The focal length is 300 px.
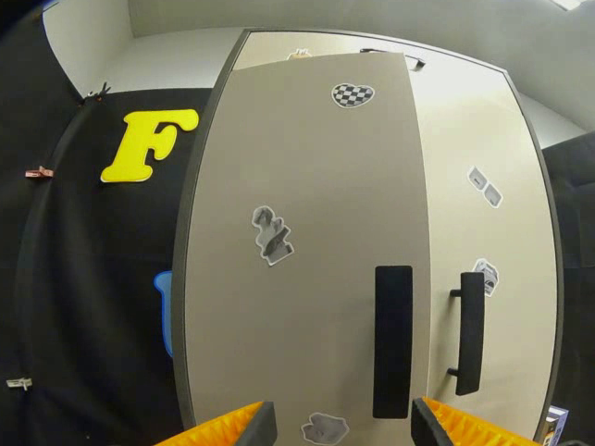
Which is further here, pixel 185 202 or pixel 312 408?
pixel 185 202

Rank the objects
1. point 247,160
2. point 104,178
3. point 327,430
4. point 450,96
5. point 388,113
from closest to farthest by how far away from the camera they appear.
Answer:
point 327,430, point 388,113, point 247,160, point 450,96, point 104,178

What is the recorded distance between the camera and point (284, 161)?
0.259 metres

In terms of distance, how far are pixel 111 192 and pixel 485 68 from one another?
104.2 cm

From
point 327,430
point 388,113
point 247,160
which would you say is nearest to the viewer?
point 327,430

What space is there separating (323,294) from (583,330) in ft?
4.520

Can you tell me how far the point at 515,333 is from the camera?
26.8cm

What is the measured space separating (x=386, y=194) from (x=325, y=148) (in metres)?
0.072

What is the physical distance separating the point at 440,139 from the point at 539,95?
2444 mm

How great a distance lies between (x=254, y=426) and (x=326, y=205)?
7.16 inches

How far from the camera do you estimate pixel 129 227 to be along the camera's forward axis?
2.580 feet

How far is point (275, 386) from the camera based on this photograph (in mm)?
207

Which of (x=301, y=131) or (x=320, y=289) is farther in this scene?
(x=301, y=131)

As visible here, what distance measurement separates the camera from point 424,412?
104 mm

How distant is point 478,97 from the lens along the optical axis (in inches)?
16.01

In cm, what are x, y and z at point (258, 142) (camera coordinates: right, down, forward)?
(-3.9, -9.0, 27.7)

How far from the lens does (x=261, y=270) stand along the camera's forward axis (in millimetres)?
238

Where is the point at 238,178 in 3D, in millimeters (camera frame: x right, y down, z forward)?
(-56, -49, 273)

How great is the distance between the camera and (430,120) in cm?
37.3

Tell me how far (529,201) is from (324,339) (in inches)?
14.48

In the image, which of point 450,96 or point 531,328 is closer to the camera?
point 531,328

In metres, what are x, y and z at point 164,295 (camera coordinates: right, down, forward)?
(-0.383, 0.215, 0.754)

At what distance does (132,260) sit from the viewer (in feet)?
2.497
